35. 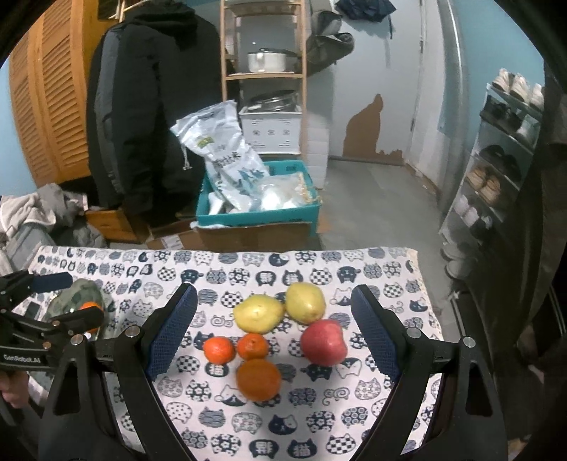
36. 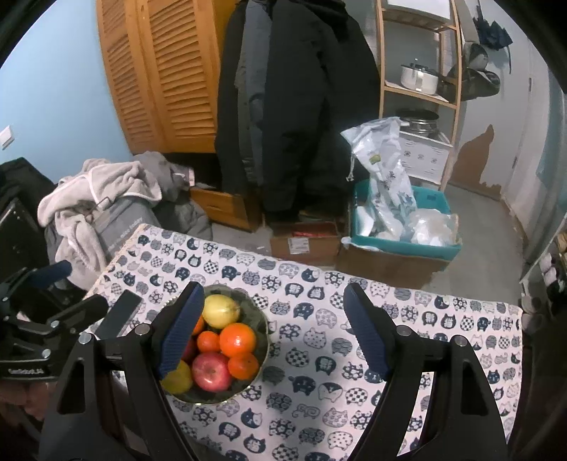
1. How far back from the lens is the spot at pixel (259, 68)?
472 millimetres
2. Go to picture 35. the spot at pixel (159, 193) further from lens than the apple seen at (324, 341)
yes
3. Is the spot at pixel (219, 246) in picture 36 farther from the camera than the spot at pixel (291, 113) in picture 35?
no
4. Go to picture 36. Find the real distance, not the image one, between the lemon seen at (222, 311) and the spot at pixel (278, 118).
473 millimetres
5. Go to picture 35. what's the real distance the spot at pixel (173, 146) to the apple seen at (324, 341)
677 millimetres
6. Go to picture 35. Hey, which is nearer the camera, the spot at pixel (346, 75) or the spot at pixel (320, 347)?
the spot at pixel (320, 347)
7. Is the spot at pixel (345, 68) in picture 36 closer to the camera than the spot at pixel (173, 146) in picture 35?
yes
